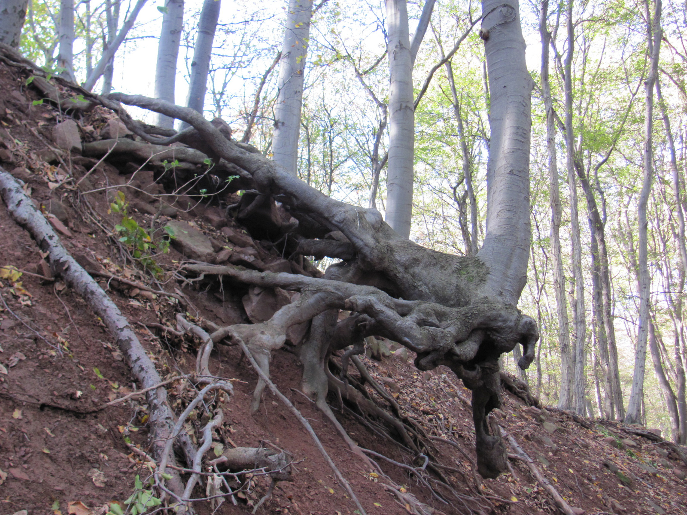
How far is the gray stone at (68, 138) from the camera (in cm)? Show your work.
Edges: (67, 119), (67, 150)
True size ≈ 29.1 cm
Apparent size = 150 - 119 = 31 px
Focal length ≈ 440 px
Distance from the camera = focal length * true size / apparent size = 440 * 29.1 / 31 = 413.0 cm
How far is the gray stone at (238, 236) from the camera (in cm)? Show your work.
Edges: (220, 229), (254, 246)
True size ≈ 42.7 cm
Apparent size = sqrt((254 - 220)^2 + (246 - 229)^2) = 38 px
Distance from the camera = focal length * true size / apparent size = 440 * 42.7 / 38 = 494.4 cm
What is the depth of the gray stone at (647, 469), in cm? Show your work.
Edges: (637, 463), (656, 475)
True size ≈ 39.9 cm
Apparent size = sqrt((656 - 637)^2 + (475 - 463)^2) = 22 px
Distance from the camera = focal length * true size / apparent size = 440 * 39.9 / 22 = 798.0 cm
